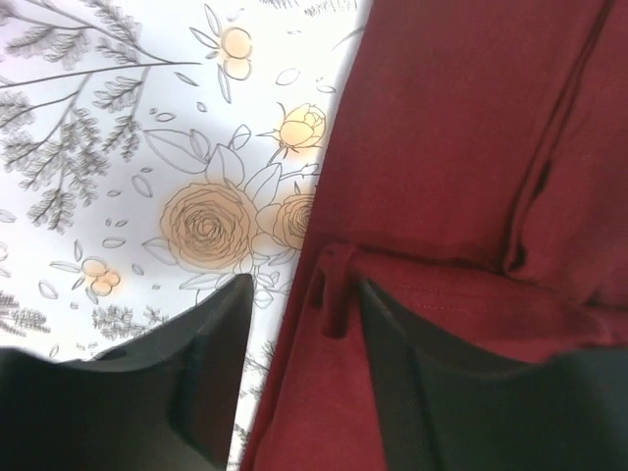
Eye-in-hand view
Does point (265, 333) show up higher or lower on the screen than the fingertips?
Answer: lower
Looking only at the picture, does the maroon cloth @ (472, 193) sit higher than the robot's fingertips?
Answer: yes
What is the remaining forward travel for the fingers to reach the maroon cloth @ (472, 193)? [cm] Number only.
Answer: 4.0
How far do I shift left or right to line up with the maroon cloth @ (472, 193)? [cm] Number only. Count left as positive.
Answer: -7.3
